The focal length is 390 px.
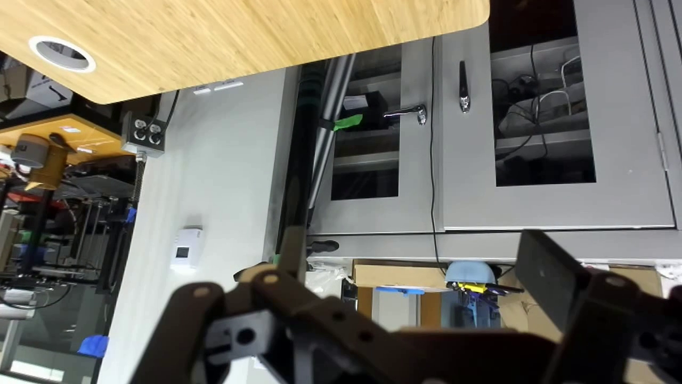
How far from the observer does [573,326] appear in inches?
3.50

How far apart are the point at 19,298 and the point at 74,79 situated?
1750mm

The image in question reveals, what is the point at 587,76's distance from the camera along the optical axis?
2.838 ft

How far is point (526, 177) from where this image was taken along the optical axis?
92.2 centimetres

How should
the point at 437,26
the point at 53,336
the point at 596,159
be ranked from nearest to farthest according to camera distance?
the point at 437,26 → the point at 596,159 → the point at 53,336

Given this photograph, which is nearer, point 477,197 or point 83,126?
point 477,197

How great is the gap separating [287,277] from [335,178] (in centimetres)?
101.0

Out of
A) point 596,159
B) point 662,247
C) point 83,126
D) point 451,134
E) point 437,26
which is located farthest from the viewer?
point 83,126

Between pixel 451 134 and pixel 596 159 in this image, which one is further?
pixel 451 134

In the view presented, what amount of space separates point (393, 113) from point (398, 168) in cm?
14.7

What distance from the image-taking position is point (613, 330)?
0.287ft

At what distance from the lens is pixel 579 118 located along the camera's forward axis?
931 mm

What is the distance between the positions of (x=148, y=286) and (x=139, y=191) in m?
0.317

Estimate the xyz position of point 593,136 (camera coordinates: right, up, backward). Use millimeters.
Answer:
(533, 120, -826)

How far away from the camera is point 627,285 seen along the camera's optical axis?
0.114m

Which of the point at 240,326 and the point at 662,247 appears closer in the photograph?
the point at 240,326

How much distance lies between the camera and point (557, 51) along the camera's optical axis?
97.6 cm

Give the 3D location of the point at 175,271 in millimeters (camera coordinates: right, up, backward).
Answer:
(-463, -218, -1097)

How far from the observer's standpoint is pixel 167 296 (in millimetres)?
1083

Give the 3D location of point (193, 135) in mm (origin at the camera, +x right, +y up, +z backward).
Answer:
(-459, 183, -1220)

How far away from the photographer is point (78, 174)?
4.871 ft

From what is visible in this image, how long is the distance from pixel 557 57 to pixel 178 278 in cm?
115.8

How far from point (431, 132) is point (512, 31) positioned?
0.429 m
